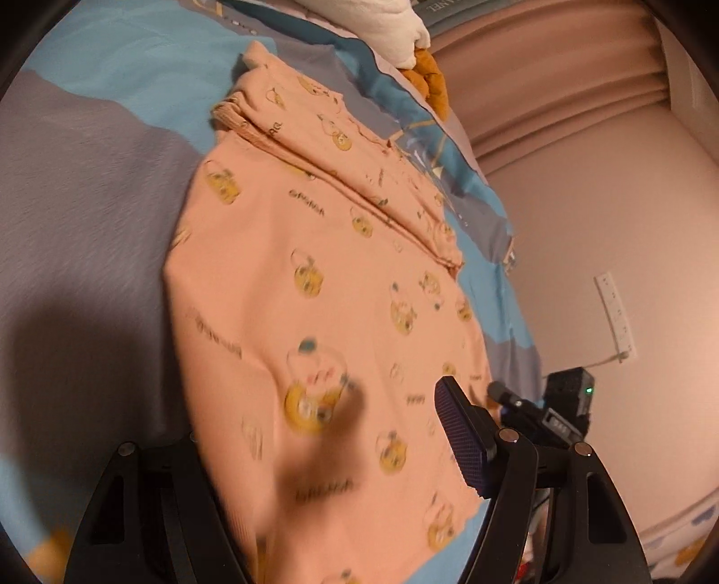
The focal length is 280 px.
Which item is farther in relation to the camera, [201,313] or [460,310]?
[460,310]

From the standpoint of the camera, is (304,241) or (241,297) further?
(304,241)

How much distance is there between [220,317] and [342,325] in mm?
73

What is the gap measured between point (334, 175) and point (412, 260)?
118mm

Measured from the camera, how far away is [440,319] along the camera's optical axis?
27.8cm

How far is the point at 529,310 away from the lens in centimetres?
105.5

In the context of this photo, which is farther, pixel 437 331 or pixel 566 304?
pixel 566 304

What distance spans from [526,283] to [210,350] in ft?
4.263

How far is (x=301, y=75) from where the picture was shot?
0.232m

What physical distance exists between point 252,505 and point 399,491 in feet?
0.334

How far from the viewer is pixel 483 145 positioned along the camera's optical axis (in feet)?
3.865

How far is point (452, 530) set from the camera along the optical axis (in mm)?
169

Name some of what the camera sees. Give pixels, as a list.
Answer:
- bed [81, 216]

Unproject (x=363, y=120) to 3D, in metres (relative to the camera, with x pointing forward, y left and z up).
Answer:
(0.344, -0.009, 0.278)

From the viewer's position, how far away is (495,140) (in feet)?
3.696

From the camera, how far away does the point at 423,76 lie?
0.532 meters

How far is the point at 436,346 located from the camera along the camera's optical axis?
0.811 feet

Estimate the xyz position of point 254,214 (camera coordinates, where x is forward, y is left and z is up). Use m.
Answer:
(0.131, 0.053, 0.049)
